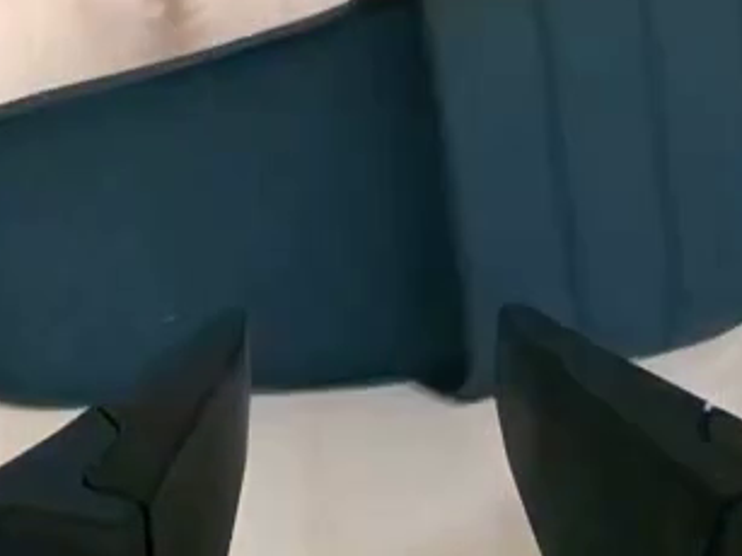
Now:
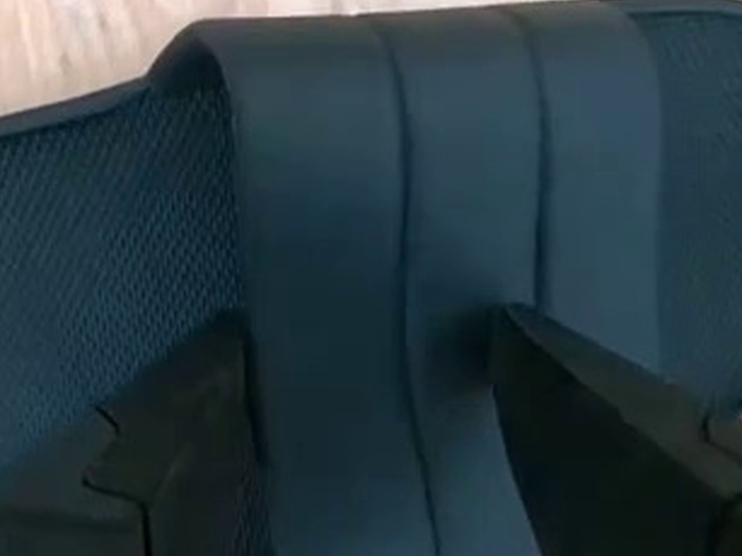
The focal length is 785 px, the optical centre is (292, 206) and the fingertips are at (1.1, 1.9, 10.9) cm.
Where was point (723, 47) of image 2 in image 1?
out of view
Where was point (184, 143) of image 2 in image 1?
[382, 46]
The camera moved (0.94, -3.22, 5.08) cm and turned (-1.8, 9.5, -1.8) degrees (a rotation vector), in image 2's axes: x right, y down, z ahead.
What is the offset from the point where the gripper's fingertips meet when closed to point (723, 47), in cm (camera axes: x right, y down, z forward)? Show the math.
Same point in image 1: out of view, so can't triangulate
Estimated depth ≈ 14.3 cm
Right of the camera = (x − centre x) × depth ÷ focal length = (723 − 292) × 14.3 ÷ 785 = 7.9 cm
Down from the camera = (y − centre y) × depth ÷ focal length = (47 − 206) × 14.3 ÷ 785 = -2.9 cm
From the fingertips = (right, down, depth) − fingertips = (7.9, -2.9, 14.3) − (1.1, 1.9, 10.9) = (6.8, -4.8, 3.4) cm
Would closing now pinch that exact spot? no
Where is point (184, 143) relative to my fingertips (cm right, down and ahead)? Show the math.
Same point in image 1: (382, 46)
Lens distortion: small
Corrected for the turn = (382, 46) rotated by (1.8, -9.5, 1.8) degrees = (257, 22)
Disparity in y = 22 − 143 = -121 px
Pixels from centre = 22 − 206 = -184 px
Depth = (focal length × move down − pixels from centre × move ahead) ÷ disparity = (785 × (-3.22) − (-184) × 5.08) ÷ (-121) = (-2527.7 − (-934.72)) ÷ (-121) = -1592.98 ÷ (-121) = 13.2 cm
Right of the camera = (x − centre x) × depth ÷ focal length = (184 − 292) × 13.2 ÷ 785 = -1.8 cm
Down from the camera = (y − centre y) × depth ÷ focal length = (143 − 206) × 13.2 ÷ 785 = -1.1 cm
From the fingertips = (right, down, depth) − fingertips = (-1.8, -1.1, 13.2) − (1.1, 1.9, 10.9) = (-2.9, -3.0, 2.3) cm
Would closing now pinch that exact spot? no
